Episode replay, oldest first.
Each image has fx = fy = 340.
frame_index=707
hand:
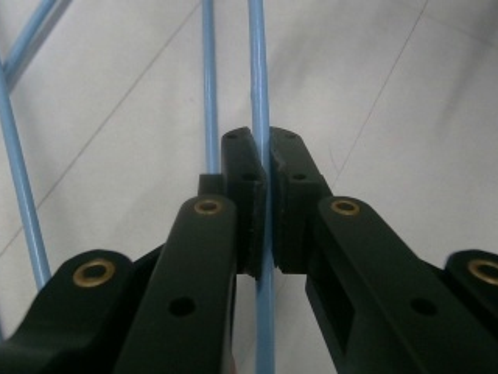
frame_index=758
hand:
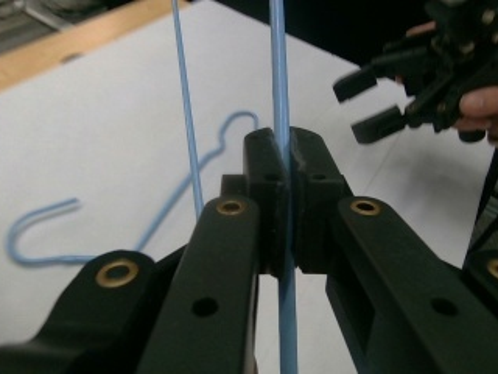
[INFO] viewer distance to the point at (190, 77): 43.6 cm.
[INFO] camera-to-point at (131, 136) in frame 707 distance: 13.4 cm.
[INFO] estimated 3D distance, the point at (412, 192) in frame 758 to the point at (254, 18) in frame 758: 42.6 cm.
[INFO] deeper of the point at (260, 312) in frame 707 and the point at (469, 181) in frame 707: The point at (469, 181) in frame 707.
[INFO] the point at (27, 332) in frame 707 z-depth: 4.7 cm.
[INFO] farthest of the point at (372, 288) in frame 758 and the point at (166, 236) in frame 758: The point at (166, 236) in frame 758.
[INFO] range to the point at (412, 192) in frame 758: 35.2 cm.
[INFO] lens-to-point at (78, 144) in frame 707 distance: 13.1 cm.
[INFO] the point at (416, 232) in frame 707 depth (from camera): 13.2 cm.
